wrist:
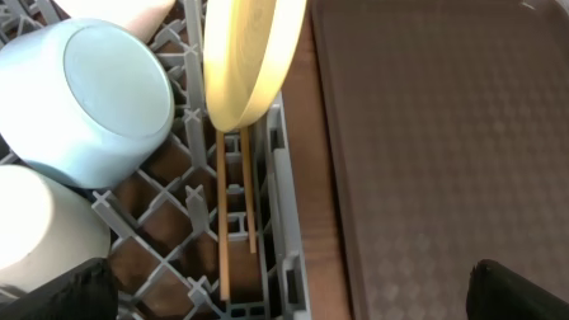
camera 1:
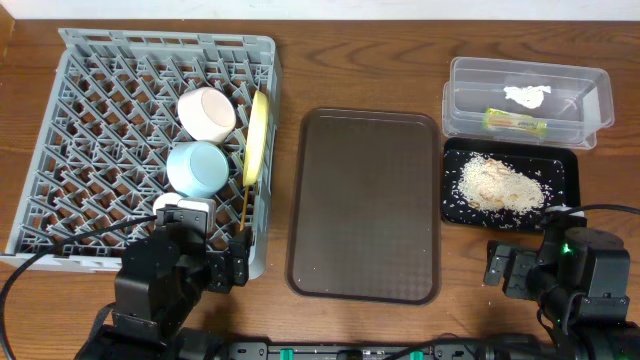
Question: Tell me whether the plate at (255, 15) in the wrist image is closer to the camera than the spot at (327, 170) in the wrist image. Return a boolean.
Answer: True

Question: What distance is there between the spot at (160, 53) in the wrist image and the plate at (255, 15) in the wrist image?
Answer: About 117mm.

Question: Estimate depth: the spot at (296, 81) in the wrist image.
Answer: About 396mm.

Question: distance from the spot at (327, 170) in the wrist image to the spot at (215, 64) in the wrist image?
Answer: About 134mm.

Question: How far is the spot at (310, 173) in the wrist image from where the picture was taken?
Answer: About 361mm.

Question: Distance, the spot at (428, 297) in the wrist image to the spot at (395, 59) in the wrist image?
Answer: About 232mm.

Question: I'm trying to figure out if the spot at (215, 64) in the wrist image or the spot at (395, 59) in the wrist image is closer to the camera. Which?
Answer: The spot at (215, 64) in the wrist image.

